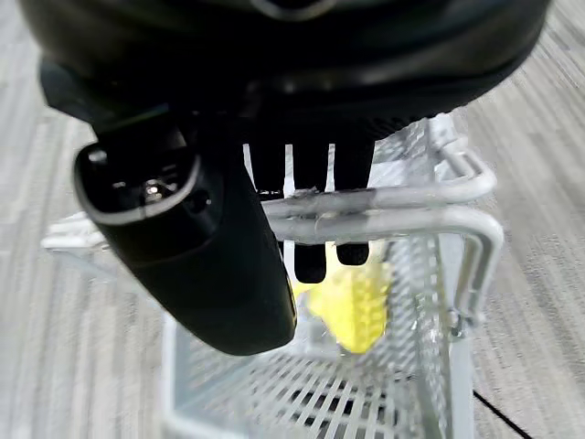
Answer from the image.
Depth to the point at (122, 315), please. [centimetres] Roughly 68.0 centimetres.
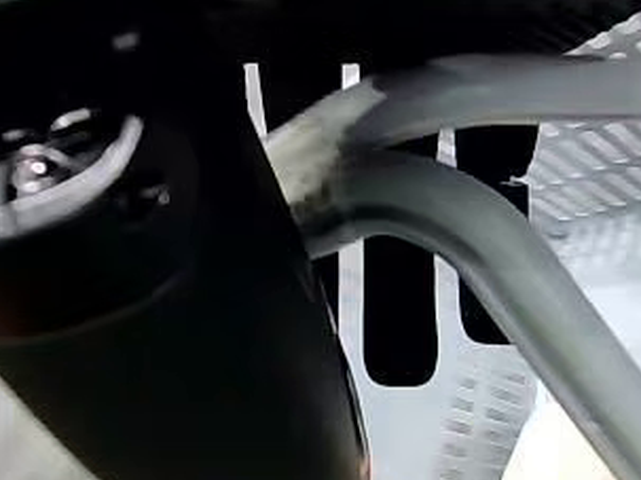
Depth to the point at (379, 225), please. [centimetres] Roughly 7.8 centimetres.
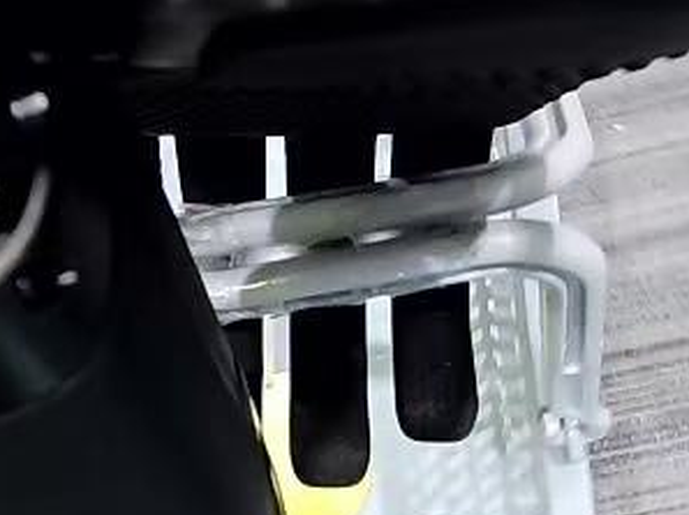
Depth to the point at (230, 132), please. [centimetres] Roughly 7.2 centimetres.
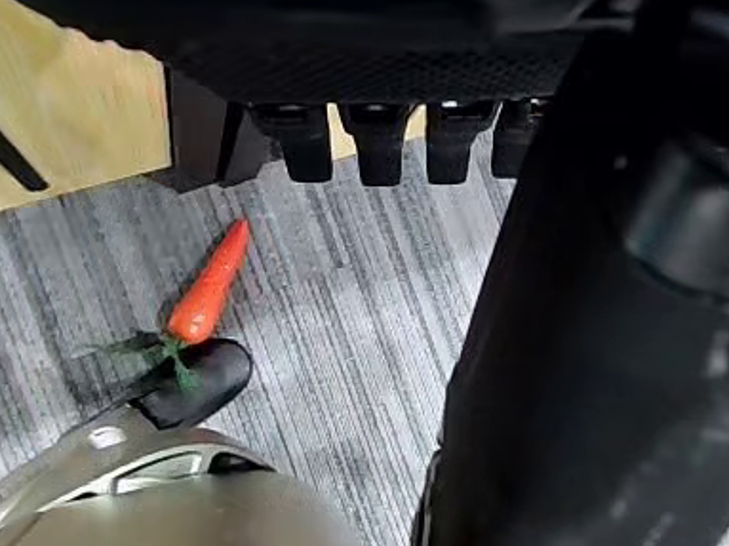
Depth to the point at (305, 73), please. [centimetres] Roughly 8.4 centimetres.
